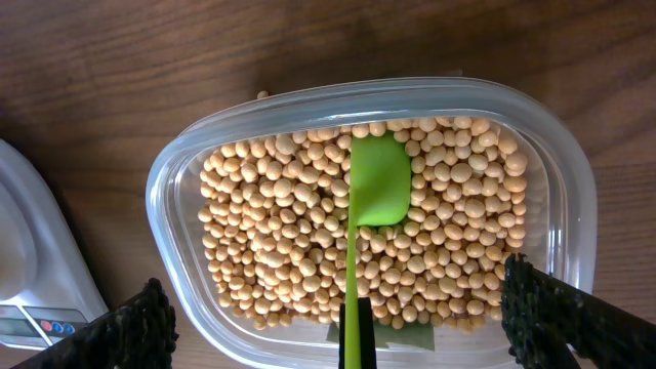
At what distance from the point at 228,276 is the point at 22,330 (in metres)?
0.29

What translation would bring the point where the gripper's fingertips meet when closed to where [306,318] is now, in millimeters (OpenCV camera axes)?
(-8, 31, 66)

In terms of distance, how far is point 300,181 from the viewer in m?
0.14

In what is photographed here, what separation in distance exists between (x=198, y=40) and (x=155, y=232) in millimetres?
109

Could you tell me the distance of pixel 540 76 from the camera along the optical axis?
14.8cm

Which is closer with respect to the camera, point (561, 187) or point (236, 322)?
point (561, 187)

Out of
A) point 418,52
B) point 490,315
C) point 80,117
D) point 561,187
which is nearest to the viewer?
point 561,187

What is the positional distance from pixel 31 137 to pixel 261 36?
199 mm

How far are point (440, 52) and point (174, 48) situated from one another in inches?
5.69

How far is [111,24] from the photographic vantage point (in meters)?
0.19

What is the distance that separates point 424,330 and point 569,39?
0.461ft

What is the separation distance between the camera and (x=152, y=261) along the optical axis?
0.837 ft

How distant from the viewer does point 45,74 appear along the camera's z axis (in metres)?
0.22

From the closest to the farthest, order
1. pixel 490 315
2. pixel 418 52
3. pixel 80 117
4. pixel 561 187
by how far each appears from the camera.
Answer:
pixel 561 187 → pixel 490 315 → pixel 418 52 → pixel 80 117

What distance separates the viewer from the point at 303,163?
0.14 m

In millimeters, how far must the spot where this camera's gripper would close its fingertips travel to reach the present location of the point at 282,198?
58

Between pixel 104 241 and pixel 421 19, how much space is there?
0.27 metres

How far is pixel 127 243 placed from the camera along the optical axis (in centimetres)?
25.5

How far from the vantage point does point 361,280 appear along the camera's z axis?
0.488ft

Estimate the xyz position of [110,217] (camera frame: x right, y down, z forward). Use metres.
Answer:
(-0.162, 0.027, 0.249)

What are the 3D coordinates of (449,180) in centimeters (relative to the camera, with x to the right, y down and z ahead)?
(4.9, -0.1, 13.0)

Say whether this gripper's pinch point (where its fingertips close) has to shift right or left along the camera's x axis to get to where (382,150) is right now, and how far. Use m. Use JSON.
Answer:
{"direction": "right", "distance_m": 0.023}

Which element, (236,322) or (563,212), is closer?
(563,212)

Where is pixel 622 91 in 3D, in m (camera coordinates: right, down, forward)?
(0.129, -0.039, 0.143)

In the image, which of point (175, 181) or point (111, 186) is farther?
point (111, 186)

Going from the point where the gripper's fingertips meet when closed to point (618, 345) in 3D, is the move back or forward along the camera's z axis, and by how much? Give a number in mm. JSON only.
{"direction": "back", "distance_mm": 29}

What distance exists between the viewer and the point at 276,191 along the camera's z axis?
0.459 feet
